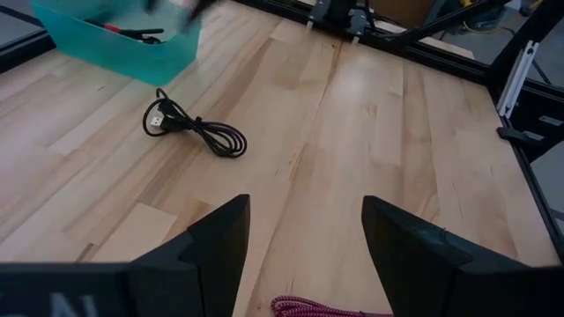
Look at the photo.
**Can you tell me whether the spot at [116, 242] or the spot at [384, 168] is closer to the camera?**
the spot at [116, 242]

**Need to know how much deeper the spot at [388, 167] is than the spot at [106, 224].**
13.0cm

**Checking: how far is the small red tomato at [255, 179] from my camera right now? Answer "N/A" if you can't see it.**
N/A

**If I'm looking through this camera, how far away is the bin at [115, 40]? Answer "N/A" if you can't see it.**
35.8cm

